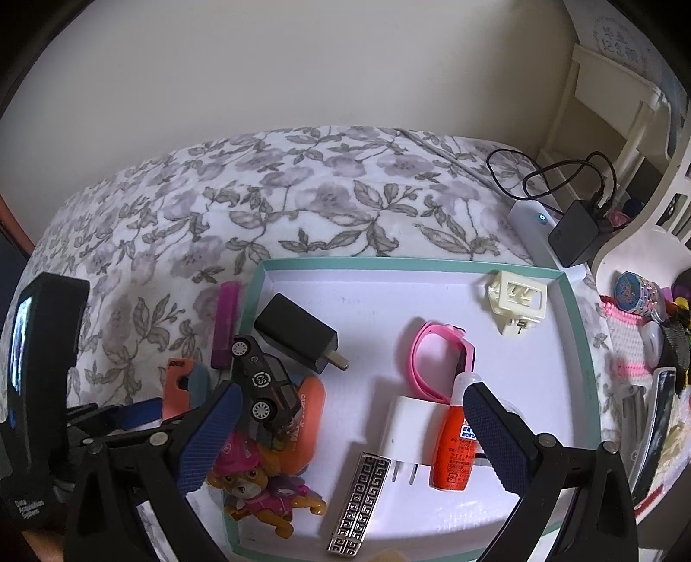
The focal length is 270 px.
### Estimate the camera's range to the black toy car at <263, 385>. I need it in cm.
14.0 cm

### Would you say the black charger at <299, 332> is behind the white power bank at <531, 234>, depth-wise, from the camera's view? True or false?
false

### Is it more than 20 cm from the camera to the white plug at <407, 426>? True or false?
false

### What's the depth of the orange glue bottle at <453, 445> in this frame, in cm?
12.7 cm

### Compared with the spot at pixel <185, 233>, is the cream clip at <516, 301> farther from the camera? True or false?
false

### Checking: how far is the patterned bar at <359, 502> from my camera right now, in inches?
5.4 in

